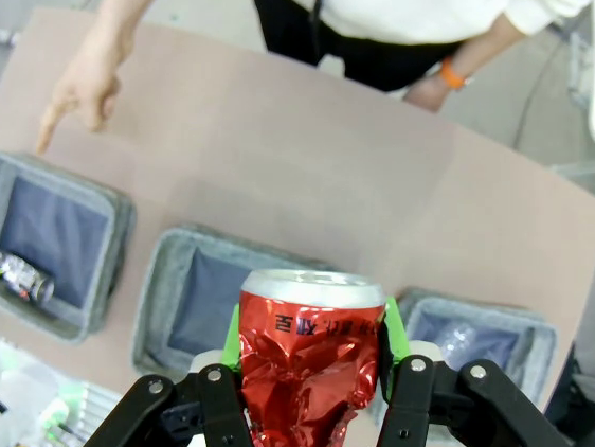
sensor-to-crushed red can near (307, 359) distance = 11 centimetres
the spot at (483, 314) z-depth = 53 centimetres
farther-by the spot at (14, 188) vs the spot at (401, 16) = 13 centimetres
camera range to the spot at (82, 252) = 55 centimetres
